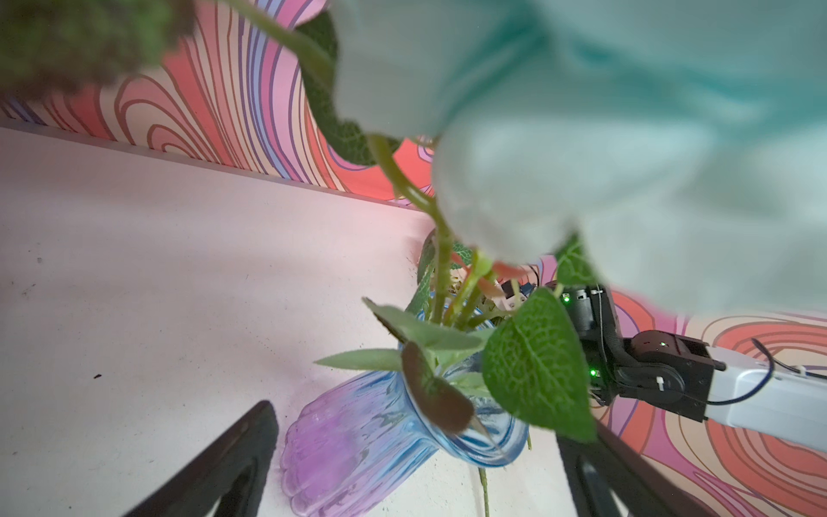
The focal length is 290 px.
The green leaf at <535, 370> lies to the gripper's right.
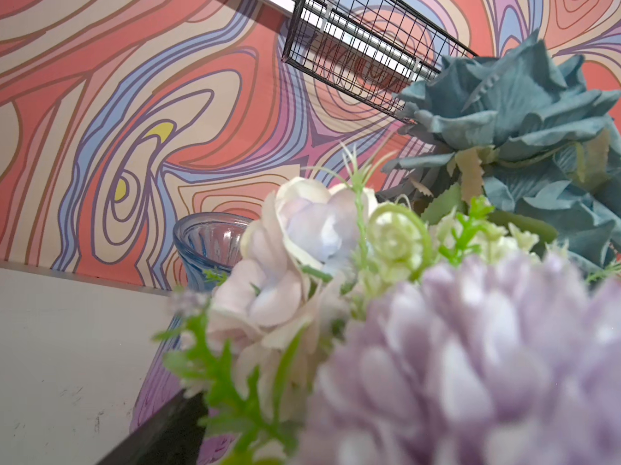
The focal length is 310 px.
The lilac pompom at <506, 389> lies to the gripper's right.
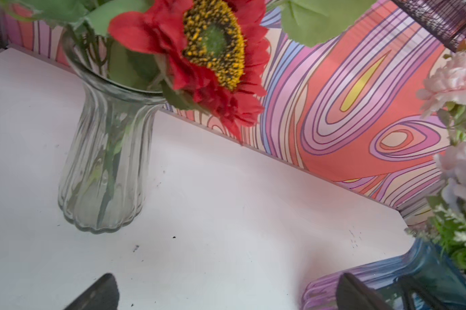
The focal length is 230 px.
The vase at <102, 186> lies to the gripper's left.
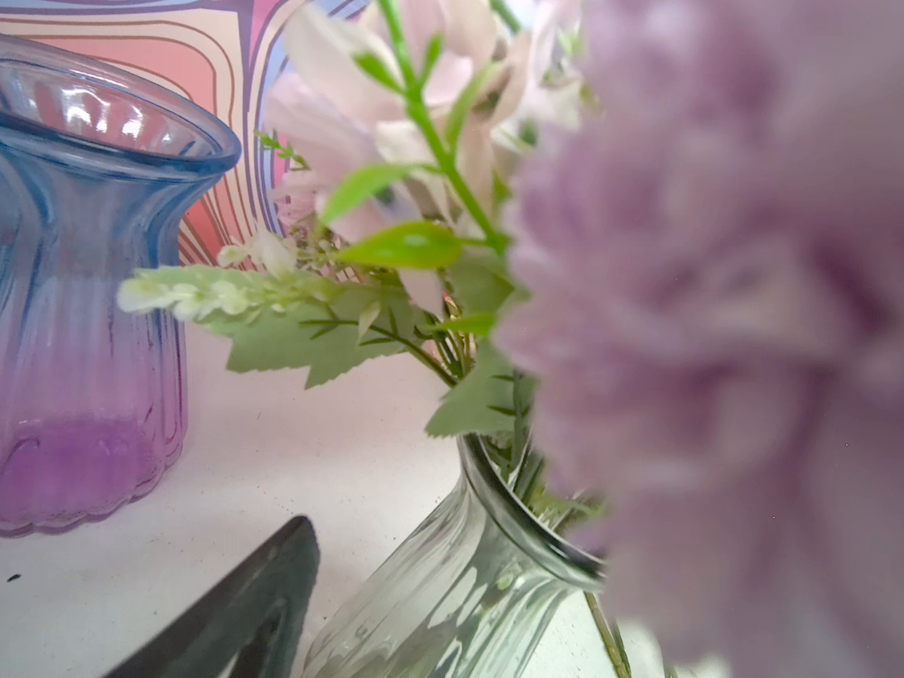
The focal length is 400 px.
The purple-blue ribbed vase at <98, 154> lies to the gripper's left.
